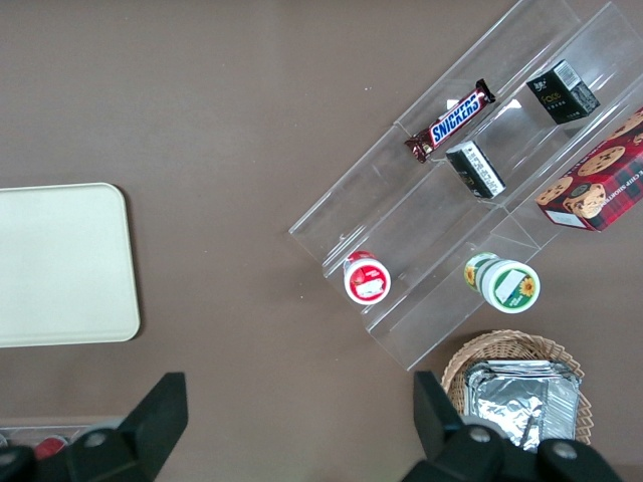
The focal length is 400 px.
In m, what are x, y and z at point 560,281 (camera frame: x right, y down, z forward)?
(0.369, 0.069, 0.637)

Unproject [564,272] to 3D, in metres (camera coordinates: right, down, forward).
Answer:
(0.374, 0.055, 0.634)

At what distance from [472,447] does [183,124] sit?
60.6 cm

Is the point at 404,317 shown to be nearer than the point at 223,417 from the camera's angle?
Yes

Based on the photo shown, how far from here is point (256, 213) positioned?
62.1 cm

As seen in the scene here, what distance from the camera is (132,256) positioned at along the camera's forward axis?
62.8 cm

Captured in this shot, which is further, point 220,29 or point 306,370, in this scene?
point 306,370

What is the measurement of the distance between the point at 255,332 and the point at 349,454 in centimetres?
26.3

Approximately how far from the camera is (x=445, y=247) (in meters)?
0.627

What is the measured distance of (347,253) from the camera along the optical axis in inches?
24.00

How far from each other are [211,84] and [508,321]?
1.949 ft

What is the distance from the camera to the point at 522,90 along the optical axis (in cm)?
57.0

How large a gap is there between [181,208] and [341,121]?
0.280 meters

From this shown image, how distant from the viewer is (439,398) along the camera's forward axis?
11.8cm

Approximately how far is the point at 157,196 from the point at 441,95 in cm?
45.6

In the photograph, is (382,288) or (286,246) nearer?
(382,288)

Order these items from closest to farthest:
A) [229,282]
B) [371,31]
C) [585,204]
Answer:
1. [585,204]
2. [371,31]
3. [229,282]

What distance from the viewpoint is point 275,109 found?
23.49 inches

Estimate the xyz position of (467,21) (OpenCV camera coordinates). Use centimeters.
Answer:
(20.1, -31.2, 57.7)

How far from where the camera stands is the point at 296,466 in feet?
2.227

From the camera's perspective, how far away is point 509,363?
61.3cm

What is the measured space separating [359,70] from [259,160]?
0.198 m

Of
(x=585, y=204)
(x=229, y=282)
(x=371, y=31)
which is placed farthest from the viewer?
(x=229, y=282)
